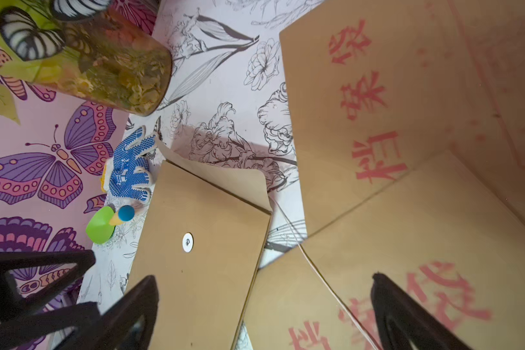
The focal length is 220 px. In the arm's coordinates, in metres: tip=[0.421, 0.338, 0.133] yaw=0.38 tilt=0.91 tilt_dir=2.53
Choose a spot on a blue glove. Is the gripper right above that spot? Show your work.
Blue glove: at (129, 178)
Where the gripper would land: (343, 257)
Gap right in the picture ≈ -0.402 m
Gap up in the picture ≈ 0.108 m
Picture right, in the arm's axes = (cos(yaw), sin(yaw)) = (cos(0.38), sin(0.38)) = (0.929, 0.371)
Picture up, in the arm's axes = (-sin(yaw), cos(yaw)) = (-0.371, 0.929)
Move = gap right · picture right + gap up · picture up = -0.402 · (0.929, 0.371) + 0.108 · (-0.371, 0.929) = (-0.414, -0.049) m
Goal = tip + move = (0.421, 0.338) + (-0.414, -0.049) = (0.007, 0.289) m
Length of the move = √((-0.414)² + (-0.049)²) = 0.417 m
Lined up (within 0.02 m)? 0.417 ≥ 0.02, so no
